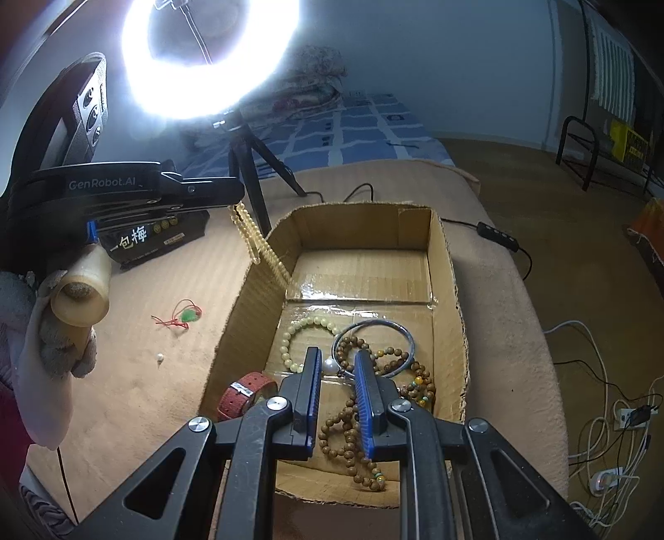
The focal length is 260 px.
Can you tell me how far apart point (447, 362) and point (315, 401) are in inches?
5.12

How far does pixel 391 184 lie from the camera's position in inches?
15.90

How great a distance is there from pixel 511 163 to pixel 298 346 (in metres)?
1.521

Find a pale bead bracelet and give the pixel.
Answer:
(307, 328)

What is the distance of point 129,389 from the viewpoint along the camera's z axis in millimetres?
239

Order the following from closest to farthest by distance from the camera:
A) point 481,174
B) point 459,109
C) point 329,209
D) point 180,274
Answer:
point 329,209
point 180,274
point 481,174
point 459,109

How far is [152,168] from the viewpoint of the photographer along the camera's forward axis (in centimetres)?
8.5

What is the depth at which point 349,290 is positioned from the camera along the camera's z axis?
26.9 centimetres

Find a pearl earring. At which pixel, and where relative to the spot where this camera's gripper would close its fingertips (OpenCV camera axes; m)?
(331, 366), offset (-0.003, 0.031, 0.089)

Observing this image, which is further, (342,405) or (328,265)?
(328,265)

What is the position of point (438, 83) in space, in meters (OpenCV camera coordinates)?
(0.611, -1.206, 1.042)

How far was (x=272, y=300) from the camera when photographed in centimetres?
25.7

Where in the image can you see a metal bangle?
(386, 332)

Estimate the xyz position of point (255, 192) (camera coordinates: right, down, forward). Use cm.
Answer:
(-10.7, -13.3, 32.3)

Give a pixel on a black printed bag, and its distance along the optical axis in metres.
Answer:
[150,241], 0.382 metres

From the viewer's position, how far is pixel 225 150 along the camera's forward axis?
0.793 metres

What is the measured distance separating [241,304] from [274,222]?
0.705 feet

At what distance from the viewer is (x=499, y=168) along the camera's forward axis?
102.5 centimetres

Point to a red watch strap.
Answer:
(242,398)

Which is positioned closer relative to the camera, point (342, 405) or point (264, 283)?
point (342, 405)

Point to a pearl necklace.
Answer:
(259, 245)

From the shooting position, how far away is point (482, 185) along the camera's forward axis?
941mm

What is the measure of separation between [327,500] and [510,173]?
1457 millimetres
